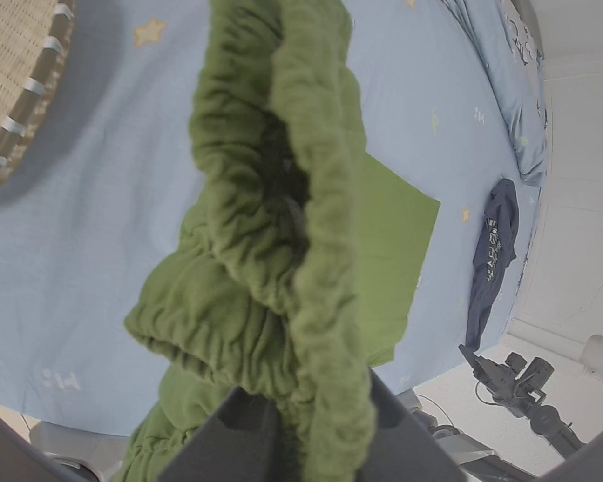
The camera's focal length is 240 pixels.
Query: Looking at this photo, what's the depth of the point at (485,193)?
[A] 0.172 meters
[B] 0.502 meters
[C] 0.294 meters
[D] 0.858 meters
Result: B
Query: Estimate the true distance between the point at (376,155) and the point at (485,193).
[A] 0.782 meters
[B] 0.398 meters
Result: B
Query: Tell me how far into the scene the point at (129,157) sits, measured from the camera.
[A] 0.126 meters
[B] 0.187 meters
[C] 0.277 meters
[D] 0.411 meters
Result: B
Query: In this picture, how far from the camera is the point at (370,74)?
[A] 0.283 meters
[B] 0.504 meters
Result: A
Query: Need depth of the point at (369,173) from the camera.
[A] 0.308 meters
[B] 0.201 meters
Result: A
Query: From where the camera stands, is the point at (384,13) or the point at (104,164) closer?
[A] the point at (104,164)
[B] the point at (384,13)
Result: A
